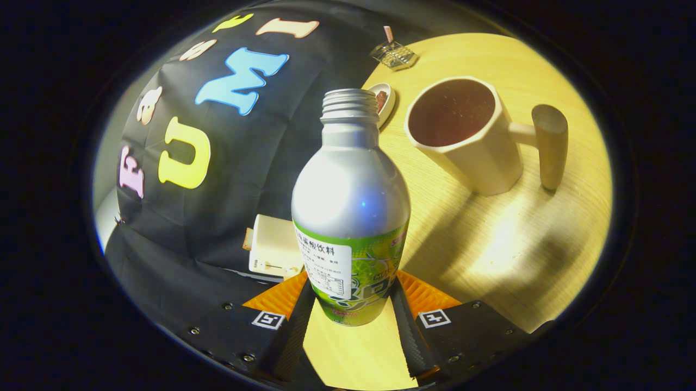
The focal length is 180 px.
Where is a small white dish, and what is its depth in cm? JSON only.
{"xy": [380, 87], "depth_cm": 33.1}
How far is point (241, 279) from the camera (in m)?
0.651
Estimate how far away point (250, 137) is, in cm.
52.2
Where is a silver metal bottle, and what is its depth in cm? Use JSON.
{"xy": [351, 201], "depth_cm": 6.9}
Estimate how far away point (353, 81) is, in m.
0.566
